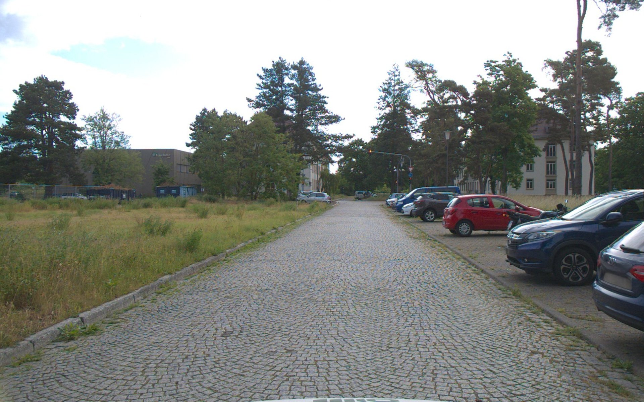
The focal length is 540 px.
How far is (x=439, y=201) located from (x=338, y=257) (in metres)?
18.3

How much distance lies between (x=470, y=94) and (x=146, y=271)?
56.8m

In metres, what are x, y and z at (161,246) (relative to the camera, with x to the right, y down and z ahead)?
(-3.87, 1.08, 12.65)

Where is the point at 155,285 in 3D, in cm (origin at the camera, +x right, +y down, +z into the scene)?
(-290, 142, 914)

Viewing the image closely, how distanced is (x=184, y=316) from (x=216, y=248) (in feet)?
21.9

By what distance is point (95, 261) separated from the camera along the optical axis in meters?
9.33

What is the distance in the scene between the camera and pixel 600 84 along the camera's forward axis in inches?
2526

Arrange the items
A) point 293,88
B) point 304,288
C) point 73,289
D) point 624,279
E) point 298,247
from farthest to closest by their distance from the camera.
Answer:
point 293,88 → point 298,247 → point 304,288 → point 73,289 → point 624,279

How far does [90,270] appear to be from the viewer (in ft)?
28.7

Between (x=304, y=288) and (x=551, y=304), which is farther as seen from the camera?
(x=304, y=288)

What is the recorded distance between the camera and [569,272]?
30.7 ft

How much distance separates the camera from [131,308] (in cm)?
779

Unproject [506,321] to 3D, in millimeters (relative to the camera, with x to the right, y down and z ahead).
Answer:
(2235, 1470, 6733)

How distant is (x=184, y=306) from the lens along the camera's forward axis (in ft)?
25.2

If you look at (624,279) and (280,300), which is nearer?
(624,279)

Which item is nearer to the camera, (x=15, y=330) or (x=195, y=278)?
(x=15, y=330)

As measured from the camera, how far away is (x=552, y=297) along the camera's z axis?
8.23 metres

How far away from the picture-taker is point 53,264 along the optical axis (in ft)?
26.6

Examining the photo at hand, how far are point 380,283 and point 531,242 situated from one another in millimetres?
2860

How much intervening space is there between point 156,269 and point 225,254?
3.75m

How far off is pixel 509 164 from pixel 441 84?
15589mm

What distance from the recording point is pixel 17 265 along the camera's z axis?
8.10 meters

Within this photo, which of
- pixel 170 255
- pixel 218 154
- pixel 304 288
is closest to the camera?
pixel 304 288
